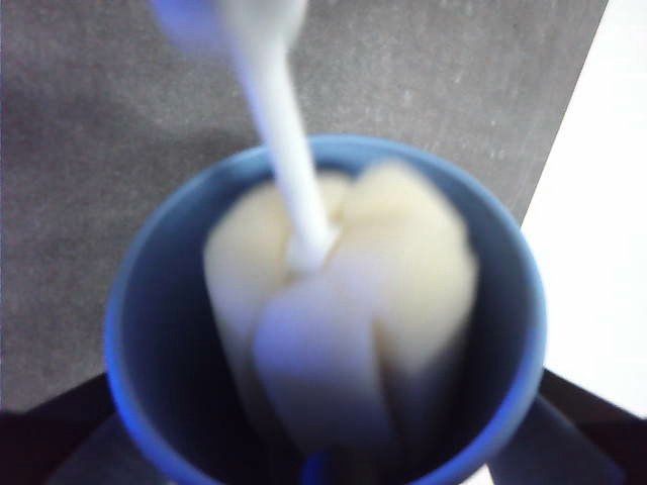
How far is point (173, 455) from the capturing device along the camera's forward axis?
6.4 cm

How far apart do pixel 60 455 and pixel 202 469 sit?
0.02 m

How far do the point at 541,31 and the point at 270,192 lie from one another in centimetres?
47.8

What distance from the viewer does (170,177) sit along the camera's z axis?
0.20 metres

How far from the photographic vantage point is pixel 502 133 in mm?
500

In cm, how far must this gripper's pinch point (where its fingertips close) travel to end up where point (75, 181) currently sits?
11.1

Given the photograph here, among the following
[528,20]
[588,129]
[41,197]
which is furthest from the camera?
[588,129]

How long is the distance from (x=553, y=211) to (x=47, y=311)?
25.89 inches

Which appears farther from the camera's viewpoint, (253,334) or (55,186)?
(55,186)

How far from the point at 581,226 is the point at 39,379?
663 mm

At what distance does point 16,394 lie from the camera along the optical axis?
18.4cm

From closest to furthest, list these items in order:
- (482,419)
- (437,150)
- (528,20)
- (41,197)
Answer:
1. (482,419)
2. (41,197)
3. (437,150)
4. (528,20)

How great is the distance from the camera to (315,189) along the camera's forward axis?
97mm

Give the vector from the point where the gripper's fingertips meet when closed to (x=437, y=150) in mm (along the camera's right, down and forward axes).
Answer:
(91, -104, 259)

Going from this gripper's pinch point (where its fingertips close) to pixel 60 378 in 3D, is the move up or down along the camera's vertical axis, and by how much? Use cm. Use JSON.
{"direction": "down", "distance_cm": 3.3}

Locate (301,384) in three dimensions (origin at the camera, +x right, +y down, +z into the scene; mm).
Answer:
(-6, 27, 87)

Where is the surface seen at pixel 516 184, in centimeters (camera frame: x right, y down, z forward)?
(24.7, -7.6, 61.2)

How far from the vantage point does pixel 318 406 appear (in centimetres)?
8.7

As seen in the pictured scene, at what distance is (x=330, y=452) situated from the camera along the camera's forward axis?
0.268 feet

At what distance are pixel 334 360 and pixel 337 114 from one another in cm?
20.8

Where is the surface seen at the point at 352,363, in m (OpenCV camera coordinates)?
(0.004, 0.023, 0.086)

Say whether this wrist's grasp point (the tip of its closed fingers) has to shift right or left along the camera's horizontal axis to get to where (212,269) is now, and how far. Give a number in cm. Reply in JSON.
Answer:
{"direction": "left", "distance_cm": 2.5}

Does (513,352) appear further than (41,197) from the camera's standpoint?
No

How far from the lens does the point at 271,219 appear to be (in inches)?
3.86

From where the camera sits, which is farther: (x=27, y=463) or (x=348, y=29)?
(x=348, y=29)

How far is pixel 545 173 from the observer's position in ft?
2.19

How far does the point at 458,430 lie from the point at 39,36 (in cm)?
16.3
